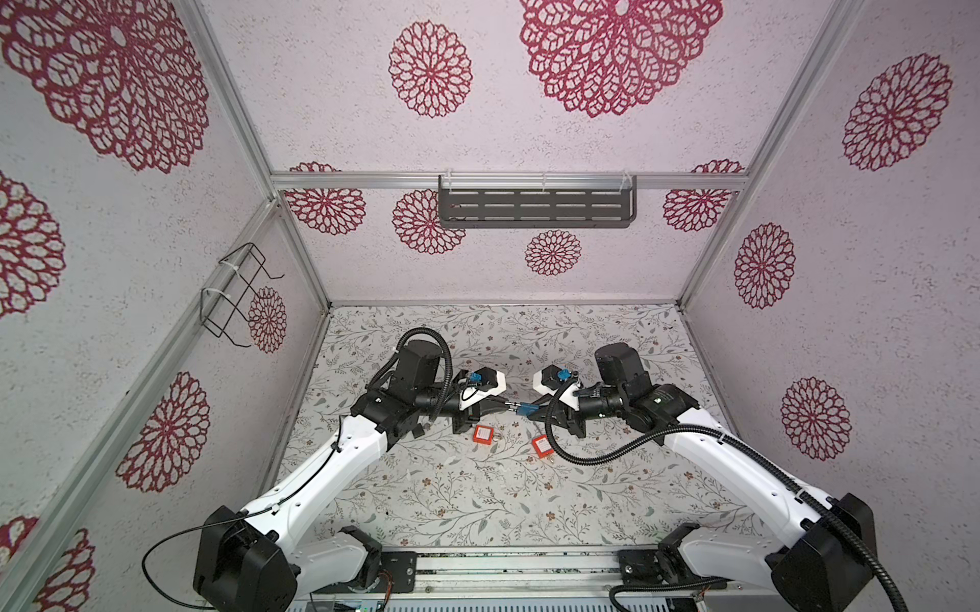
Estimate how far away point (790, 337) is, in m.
0.861
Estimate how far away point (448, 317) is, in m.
1.205
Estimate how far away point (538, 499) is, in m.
0.856
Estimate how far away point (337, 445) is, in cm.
49.7
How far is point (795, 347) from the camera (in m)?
0.851
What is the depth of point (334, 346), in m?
1.131
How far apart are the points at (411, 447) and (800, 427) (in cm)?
88.2
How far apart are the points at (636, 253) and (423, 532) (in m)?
0.957
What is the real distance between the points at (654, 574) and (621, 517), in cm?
11.5
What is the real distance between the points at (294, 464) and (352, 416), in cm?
48.7
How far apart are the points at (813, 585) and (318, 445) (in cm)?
92.7
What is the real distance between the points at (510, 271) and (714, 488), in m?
0.789
